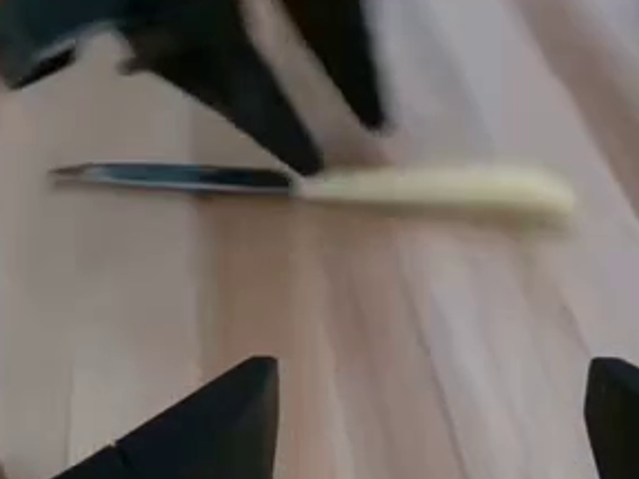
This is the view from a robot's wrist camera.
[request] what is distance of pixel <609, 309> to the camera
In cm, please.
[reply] I'd estimate 25.3cm.
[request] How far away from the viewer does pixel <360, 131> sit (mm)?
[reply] I'd say 323mm.
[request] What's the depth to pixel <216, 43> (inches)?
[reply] Around 9.4in.
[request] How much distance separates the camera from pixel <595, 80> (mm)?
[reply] It's roughly 338mm from the lens.
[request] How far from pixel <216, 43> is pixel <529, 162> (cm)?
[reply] Around 14.3cm.
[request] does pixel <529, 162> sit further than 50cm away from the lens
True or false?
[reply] False.
